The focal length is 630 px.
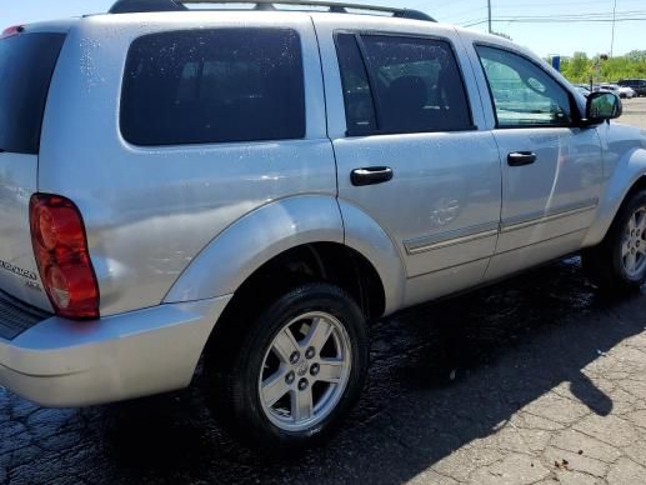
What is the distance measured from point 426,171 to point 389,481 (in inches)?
57.4

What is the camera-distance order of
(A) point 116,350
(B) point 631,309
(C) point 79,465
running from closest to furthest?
(A) point 116,350
(C) point 79,465
(B) point 631,309

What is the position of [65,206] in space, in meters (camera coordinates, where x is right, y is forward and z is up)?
(-0.90, 2.16, 0.12)

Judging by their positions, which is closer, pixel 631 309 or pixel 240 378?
pixel 240 378

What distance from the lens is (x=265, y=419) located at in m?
2.71

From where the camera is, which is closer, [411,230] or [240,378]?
[240,378]

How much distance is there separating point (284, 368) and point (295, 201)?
75 centimetres

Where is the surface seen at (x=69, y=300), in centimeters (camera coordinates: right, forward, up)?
(-91, 222, -21)

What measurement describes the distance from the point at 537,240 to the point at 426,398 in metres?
1.30

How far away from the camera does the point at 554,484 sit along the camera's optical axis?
8.84 feet

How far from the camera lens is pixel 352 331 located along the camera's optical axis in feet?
9.72

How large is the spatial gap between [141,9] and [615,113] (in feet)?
10.5

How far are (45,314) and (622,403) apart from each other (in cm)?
285

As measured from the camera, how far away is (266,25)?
2750mm

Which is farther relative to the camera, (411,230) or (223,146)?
(411,230)

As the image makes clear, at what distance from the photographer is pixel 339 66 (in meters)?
2.94

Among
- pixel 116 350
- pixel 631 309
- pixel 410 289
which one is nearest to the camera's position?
pixel 116 350

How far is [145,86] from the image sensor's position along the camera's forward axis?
237 centimetres

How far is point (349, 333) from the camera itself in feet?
9.71

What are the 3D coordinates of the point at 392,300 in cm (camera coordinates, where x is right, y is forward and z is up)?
(36, 324, -30)

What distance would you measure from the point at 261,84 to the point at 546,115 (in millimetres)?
2171

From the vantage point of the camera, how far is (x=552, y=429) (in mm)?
3107

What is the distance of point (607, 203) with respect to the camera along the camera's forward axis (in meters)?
4.40
